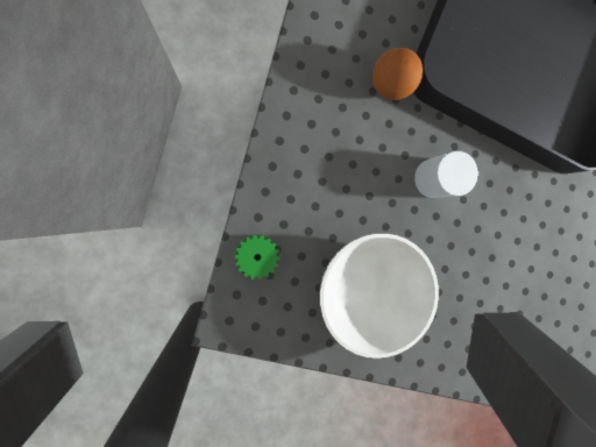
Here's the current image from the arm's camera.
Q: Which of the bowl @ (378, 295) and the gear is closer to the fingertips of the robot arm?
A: The gear.
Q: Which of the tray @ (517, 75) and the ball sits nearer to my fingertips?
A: The ball.
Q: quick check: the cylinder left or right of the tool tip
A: Right.
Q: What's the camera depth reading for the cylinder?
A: 0.282 m.
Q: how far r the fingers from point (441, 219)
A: 0.284 m.
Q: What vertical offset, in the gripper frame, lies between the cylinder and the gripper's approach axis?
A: Up 0.009 m.
